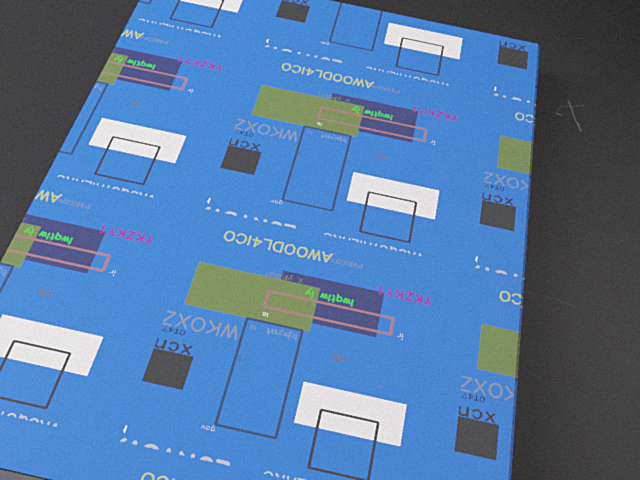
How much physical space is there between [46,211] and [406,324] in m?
0.123

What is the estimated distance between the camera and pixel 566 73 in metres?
0.447

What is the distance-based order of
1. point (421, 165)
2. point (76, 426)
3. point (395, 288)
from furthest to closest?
1. point (421, 165)
2. point (395, 288)
3. point (76, 426)

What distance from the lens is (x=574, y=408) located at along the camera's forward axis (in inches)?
13.02

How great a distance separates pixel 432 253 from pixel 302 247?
4.4 cm

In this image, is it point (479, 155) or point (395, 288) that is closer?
point (395, 288)

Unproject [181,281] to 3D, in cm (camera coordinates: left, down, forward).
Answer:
(4.4, 1.3, 32.9)

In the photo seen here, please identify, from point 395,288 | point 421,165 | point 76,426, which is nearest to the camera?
point 76,426

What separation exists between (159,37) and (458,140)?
124 millimetres

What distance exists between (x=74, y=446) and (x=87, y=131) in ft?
0.417

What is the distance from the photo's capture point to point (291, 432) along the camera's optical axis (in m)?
0.297

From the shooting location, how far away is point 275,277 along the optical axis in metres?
0.334

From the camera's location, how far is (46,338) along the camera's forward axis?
30.8 centimetres

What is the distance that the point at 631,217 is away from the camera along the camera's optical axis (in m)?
0.392

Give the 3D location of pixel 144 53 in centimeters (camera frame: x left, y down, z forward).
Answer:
(6.8, -7.2, 40.2)

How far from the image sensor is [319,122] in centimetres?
38.7

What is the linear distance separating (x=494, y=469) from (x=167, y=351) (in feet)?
0.332

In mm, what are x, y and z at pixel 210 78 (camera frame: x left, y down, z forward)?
(42, -61, 396)

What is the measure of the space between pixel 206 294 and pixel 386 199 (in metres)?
0.076

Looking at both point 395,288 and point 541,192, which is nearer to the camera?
point 395,288

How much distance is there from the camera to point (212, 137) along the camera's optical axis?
375 millimetres

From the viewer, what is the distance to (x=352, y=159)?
0.376 meters

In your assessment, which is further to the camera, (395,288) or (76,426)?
(395,288)
